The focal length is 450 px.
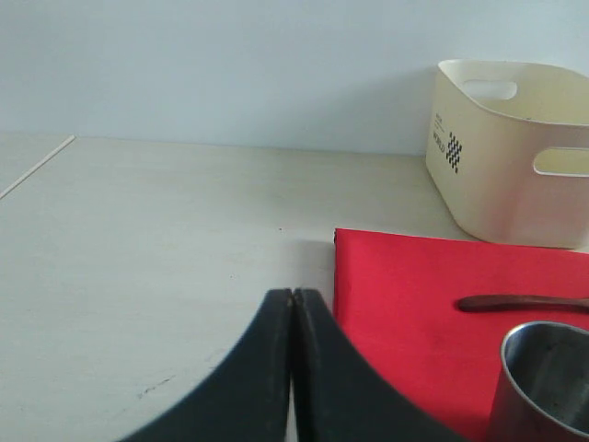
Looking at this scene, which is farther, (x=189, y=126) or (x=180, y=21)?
(x=189, y=126)

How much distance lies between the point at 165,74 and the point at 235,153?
153 mm

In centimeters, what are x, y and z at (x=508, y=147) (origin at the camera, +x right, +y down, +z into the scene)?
(21.3, -5.2, 45.0)

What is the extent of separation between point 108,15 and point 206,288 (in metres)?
0.431

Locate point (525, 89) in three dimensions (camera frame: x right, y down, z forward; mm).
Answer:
(333, -159, 653)

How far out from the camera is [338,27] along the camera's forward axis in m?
0.625

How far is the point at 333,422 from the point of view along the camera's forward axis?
0.205 ft

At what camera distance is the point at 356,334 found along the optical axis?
37.3 centimetres

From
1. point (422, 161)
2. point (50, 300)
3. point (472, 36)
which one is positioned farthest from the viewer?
point (422, 161)

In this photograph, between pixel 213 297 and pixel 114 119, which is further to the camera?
pixel 114 119

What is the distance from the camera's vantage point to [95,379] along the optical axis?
34.3cm

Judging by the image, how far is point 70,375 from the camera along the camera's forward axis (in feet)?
1.136

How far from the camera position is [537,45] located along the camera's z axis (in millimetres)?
630

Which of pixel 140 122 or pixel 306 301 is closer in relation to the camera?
pixel 306 301

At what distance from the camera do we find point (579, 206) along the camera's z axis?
47.9 cm

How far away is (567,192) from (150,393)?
434mm

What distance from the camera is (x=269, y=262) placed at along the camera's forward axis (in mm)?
465

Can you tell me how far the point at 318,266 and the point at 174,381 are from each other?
18.0 centimetres

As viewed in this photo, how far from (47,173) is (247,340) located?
619 millimetres

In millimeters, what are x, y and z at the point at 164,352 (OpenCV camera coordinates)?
(-103, 122, 367)

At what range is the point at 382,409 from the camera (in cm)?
6.6

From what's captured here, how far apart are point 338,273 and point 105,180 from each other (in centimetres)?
35.2

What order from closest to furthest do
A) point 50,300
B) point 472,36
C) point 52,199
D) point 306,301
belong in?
point 306,301, point 50,300, point 52,199, point 472,36
